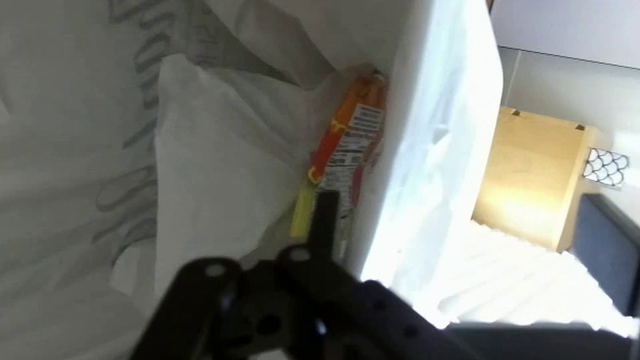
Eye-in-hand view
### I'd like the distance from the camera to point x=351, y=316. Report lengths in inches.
Approx. 3.5 in

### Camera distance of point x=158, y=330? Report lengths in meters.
Approx. 0.095 m

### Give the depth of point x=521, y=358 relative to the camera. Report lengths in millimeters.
Approx. 85 mm

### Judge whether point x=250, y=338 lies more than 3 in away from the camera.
Yes

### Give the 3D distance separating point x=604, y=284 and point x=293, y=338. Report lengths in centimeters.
Approx. 8.9 cm

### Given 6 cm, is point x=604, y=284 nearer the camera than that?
No

